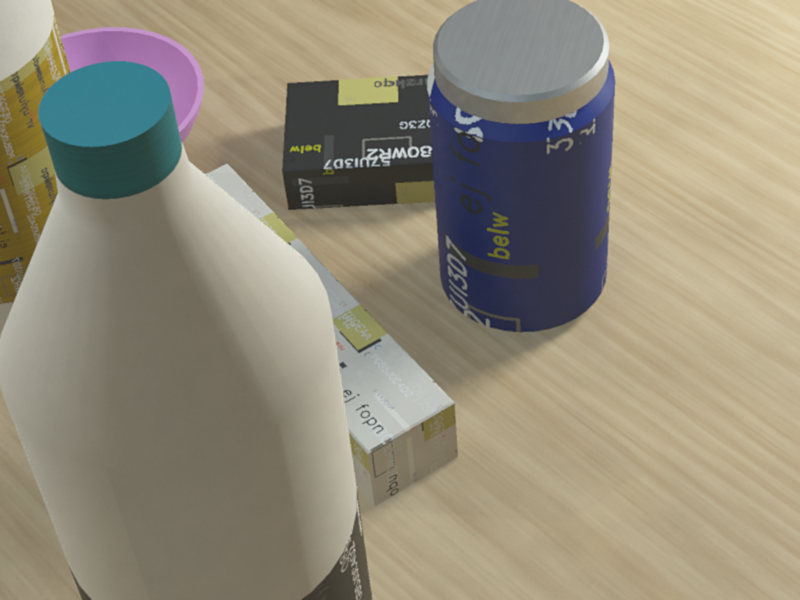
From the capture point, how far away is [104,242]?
0.366 metres

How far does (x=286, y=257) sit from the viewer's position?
40.7 centimetres

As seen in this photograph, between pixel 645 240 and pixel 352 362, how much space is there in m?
0.173

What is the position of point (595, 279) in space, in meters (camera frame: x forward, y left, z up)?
(0.707, -0.087, 0.009)

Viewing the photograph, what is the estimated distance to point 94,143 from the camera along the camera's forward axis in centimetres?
34.8

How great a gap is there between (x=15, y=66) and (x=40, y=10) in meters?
0.025

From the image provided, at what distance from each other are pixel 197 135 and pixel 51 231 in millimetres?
454

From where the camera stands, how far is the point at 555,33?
641 millimetres

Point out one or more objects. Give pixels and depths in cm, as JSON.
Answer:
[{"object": "bottle", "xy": [175, 371], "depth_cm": 37.7}]

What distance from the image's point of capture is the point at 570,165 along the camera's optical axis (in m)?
0.642

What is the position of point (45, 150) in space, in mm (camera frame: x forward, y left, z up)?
(653, 146, 62)

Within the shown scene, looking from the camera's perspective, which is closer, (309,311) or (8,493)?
(309,311)

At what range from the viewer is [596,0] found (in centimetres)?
88.3

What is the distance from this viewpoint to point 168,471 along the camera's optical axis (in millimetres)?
386

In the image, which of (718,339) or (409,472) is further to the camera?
(718,339)

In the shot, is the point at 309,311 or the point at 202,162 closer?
the point at 309,311

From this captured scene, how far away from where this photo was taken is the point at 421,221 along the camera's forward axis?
30.36 inches
